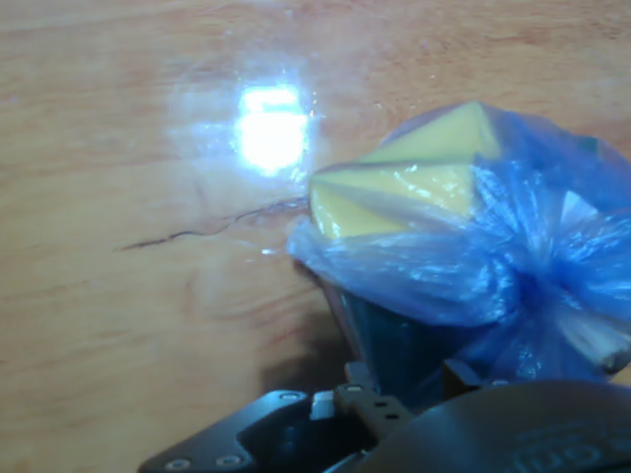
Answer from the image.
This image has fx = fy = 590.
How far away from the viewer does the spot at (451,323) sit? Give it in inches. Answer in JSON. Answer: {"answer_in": 12.6}
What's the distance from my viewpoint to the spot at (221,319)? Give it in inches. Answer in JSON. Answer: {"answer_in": 16.9}
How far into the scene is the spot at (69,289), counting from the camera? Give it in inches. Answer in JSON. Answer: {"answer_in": 16.6}
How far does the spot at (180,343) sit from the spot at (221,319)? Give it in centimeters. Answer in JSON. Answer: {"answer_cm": 3.4}
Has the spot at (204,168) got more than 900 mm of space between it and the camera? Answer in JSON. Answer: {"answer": false}
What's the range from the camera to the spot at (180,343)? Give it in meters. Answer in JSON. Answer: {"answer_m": 0.429}
